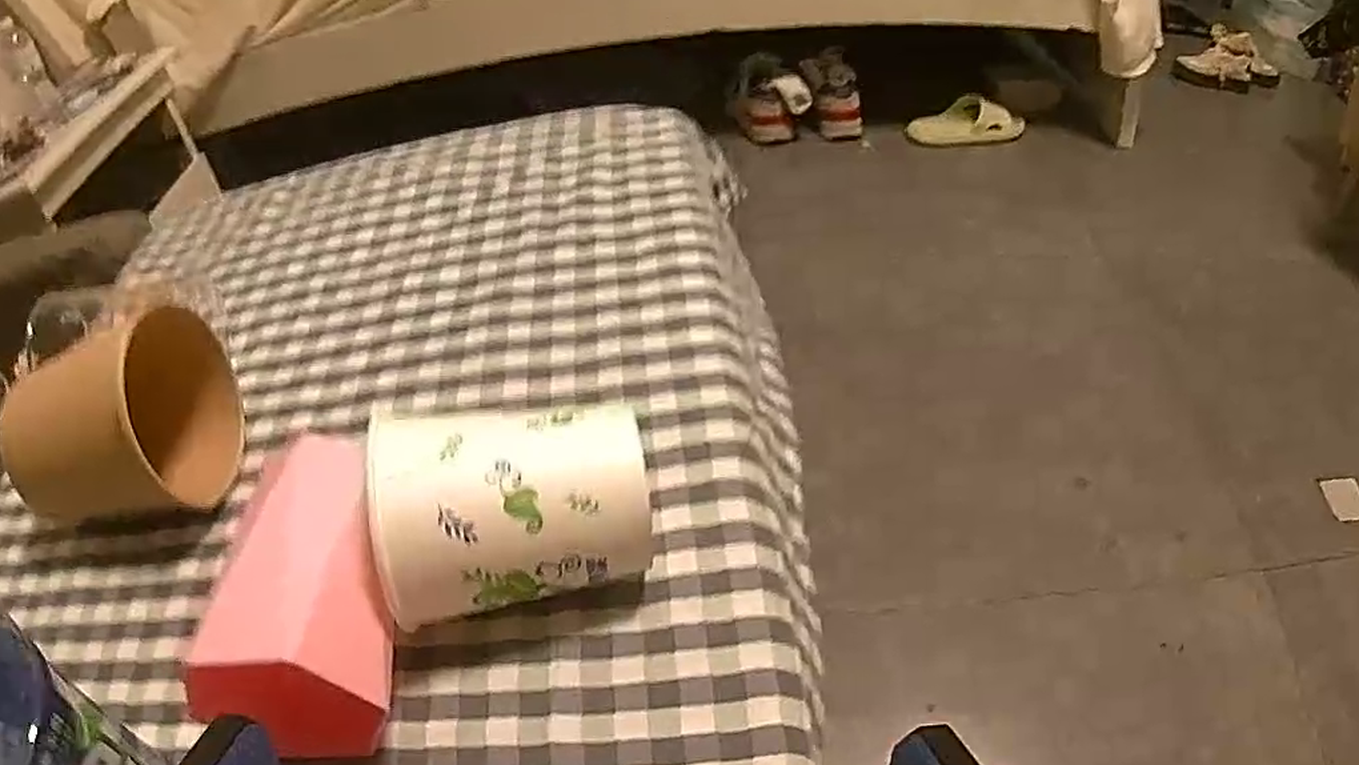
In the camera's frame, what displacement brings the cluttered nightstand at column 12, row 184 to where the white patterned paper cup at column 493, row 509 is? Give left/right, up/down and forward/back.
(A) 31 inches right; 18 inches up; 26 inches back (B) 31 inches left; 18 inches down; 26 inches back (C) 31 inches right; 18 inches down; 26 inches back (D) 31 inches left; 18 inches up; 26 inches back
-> C
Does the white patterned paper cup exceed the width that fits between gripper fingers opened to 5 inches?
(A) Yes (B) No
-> B
